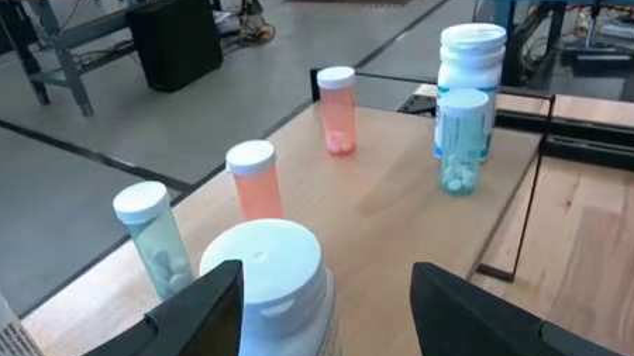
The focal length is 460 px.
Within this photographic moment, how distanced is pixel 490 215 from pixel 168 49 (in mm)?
3085

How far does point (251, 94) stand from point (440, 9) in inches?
79.29

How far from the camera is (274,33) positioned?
13.078ft

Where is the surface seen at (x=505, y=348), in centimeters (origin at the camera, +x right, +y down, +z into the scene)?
(2.8, 2.6, 6.8)

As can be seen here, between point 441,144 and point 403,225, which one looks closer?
point 403,225

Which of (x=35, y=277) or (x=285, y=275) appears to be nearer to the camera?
(x=285, y=275)

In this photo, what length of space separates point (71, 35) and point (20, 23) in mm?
416

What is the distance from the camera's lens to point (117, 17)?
315.9cm

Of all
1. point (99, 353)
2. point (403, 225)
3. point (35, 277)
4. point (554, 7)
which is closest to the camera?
point (99, 353)

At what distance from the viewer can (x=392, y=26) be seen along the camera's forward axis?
12.451ft

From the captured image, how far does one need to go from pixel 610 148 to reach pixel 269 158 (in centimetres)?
48.4

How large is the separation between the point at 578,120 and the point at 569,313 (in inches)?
12.56

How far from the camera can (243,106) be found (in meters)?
2.857

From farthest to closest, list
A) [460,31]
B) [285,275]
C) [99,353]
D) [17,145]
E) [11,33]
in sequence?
[11,33] → [17,145] → [460,31] → [285,275] → [99,353]

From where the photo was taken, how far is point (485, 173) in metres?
0.309

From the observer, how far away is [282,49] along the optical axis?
11.875 ft

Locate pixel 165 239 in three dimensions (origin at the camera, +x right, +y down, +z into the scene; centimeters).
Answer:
(-7.7, 3.2, 22.7)

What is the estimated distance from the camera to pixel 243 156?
23.7cm

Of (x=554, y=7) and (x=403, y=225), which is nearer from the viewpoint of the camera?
(x=403, y=225)

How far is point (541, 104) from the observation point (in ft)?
2.210

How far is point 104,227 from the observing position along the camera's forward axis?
1.950m

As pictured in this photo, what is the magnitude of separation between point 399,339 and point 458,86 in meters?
0.166

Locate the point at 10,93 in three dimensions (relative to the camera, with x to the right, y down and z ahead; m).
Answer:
(-2.425, -0.670, 3.508)
